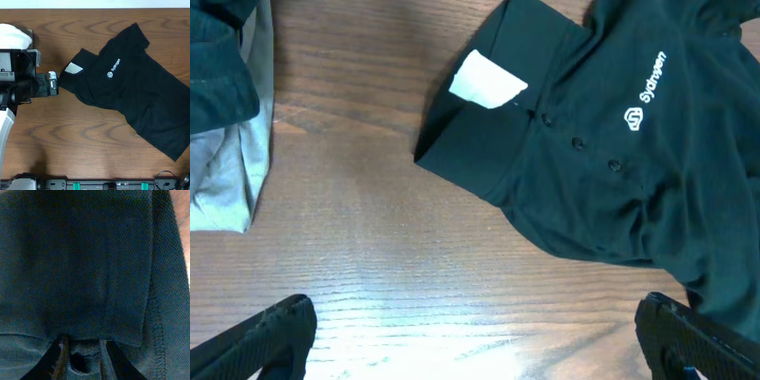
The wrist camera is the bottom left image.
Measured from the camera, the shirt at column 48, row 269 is 91 millimeters away.
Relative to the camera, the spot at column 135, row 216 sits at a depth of 73 millimeters.
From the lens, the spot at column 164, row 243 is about 77 millimeters away.
